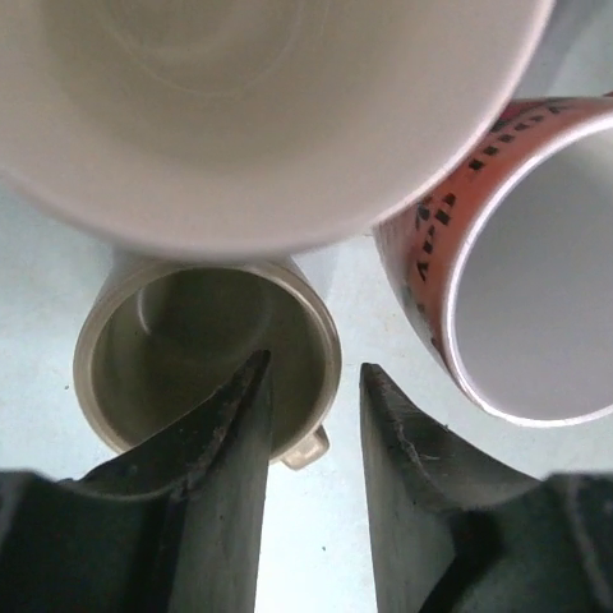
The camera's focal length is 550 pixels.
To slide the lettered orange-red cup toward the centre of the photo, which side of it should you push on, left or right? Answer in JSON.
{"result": "right"}
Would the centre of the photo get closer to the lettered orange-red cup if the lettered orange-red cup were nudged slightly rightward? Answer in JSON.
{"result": "no"}
